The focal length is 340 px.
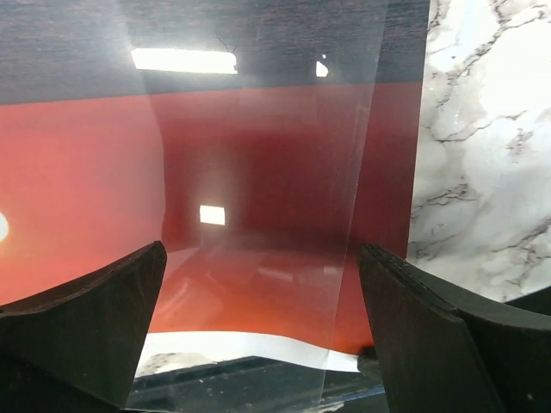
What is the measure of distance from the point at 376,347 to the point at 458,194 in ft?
0.42

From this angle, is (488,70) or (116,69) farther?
(488,70)

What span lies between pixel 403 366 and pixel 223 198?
0.332 feet

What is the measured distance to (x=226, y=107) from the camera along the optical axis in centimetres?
14.4

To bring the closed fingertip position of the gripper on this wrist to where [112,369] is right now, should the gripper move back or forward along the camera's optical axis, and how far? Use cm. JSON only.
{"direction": "back", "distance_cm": 4.8}

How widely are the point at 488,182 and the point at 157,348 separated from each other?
0.24 meters

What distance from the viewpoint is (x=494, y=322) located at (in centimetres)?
6.3

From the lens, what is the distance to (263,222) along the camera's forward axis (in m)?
0.17

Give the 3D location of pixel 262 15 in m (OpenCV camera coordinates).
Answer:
(-0.006, -0.078, 0.133)

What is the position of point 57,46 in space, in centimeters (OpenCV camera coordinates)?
(-8.5, -6.3, 12.8)

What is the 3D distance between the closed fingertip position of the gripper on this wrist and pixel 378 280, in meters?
0.05

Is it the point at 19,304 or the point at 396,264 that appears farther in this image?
the point at 396,264

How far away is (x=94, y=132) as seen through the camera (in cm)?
14.2

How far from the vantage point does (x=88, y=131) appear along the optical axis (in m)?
0.14

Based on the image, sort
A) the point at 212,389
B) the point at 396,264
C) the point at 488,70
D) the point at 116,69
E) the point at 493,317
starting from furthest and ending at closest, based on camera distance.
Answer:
the point at 212,389, the point at 488,70, the point at 116,69, the point at 396,264, the point at 493,317

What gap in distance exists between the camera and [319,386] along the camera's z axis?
0.28 m

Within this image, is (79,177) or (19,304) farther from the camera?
(79,177)

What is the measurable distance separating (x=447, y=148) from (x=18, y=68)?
0.21 meters

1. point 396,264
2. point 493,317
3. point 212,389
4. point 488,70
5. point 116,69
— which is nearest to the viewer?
point 493,317

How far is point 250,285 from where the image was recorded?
182 millimetres

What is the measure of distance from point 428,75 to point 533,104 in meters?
0.07

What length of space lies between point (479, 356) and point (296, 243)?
0.11m

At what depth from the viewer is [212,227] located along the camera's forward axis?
165mm

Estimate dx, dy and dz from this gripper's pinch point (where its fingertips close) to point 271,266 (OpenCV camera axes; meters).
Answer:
(0.003, 0.010, 0.028)

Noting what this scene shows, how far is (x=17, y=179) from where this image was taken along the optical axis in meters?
0.15

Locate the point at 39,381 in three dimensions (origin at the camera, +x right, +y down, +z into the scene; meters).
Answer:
(-0.050, 0.036, 0.070)

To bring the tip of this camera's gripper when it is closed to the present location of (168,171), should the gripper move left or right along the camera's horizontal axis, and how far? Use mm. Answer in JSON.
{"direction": "left", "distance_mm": 43}
